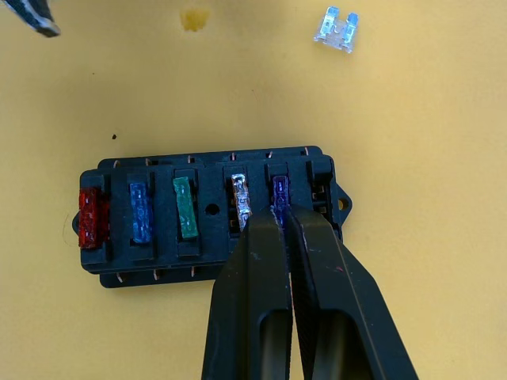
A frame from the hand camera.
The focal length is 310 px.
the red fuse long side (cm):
2.0
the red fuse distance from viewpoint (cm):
10.2
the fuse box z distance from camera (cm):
10.8
